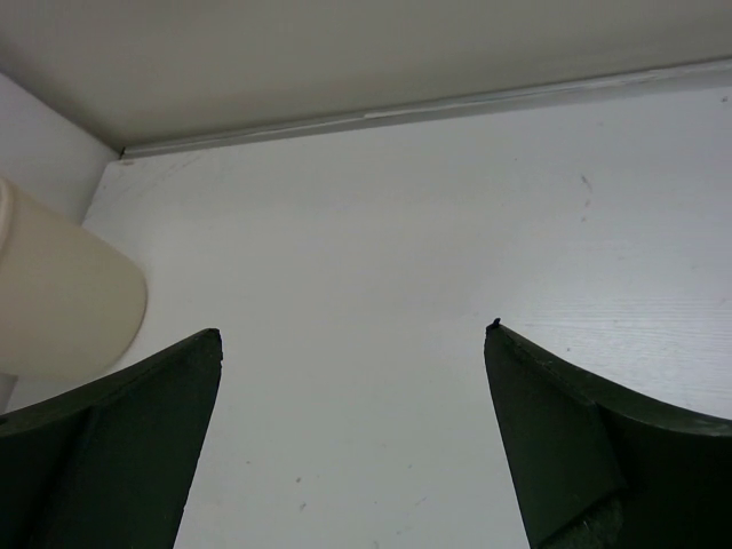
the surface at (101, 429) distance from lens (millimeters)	83
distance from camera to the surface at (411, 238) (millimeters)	571
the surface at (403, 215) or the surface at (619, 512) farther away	surface at (403, 215)
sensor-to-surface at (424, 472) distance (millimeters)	459
